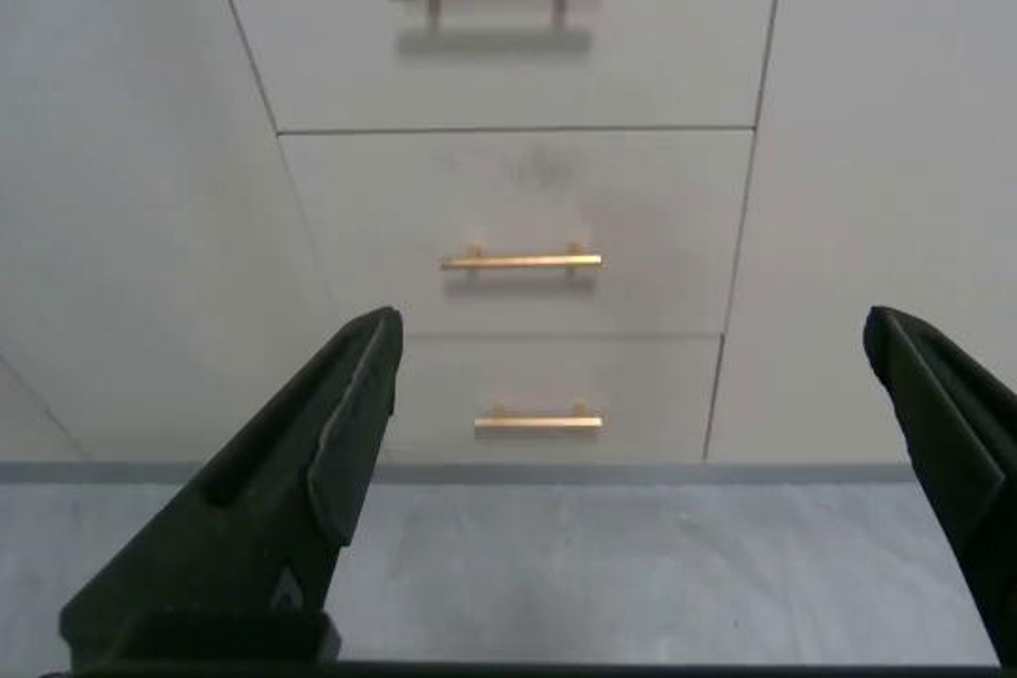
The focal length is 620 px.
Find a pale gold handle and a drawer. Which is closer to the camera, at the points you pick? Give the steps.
Pale gold handle: at (577, 260), depth: about 60.6 cm
Drawer: at (635, 64), depth: about 48.7 cm
Comparison: 48.7 < 60.6
Answer: drawer
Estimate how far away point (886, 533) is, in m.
0.808
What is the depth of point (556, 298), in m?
0.652
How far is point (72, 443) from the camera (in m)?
0.851
